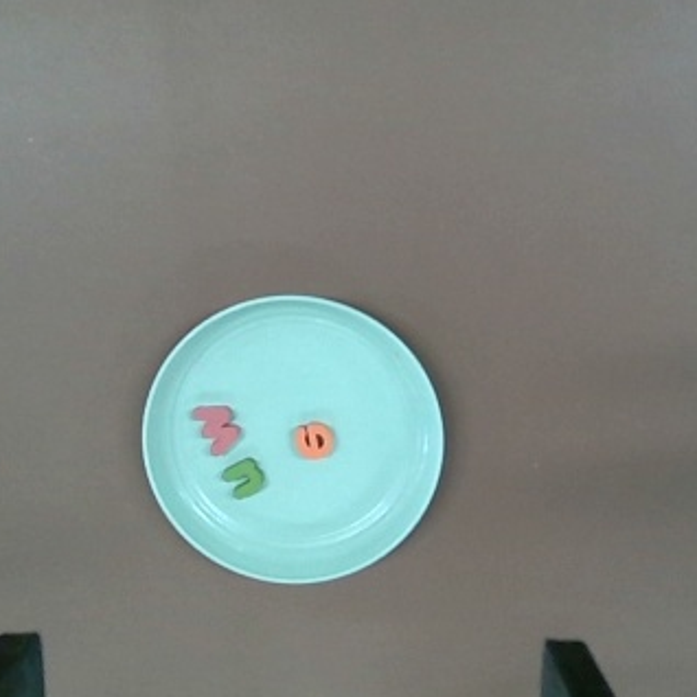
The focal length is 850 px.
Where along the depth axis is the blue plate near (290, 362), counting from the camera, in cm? 56.5 cm
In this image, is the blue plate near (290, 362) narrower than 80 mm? no
